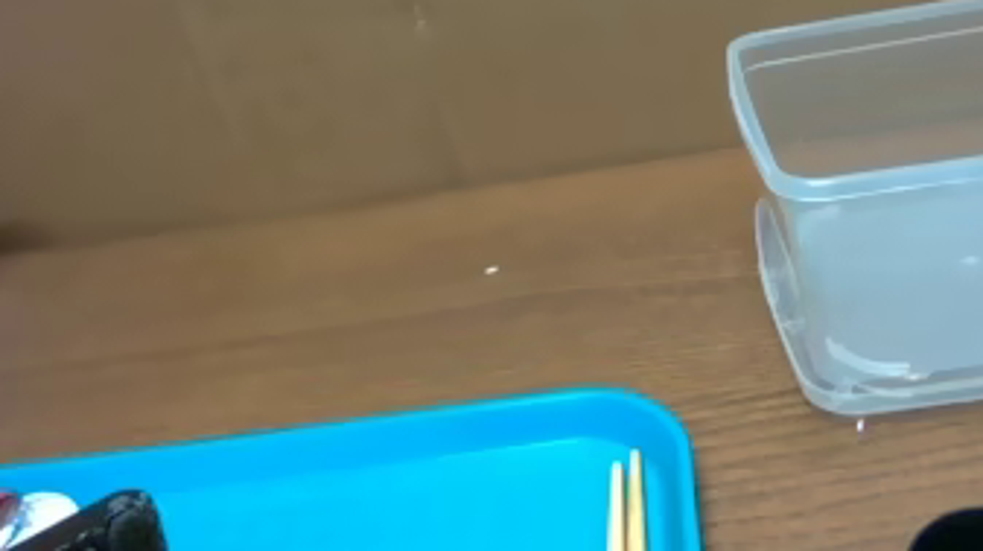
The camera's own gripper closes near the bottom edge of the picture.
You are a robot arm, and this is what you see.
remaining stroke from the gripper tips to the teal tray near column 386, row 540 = 19.7 cm
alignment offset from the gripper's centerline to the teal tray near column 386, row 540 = Left 8.8 cm; down 19.4 cm
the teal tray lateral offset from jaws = Left 8.8 cm
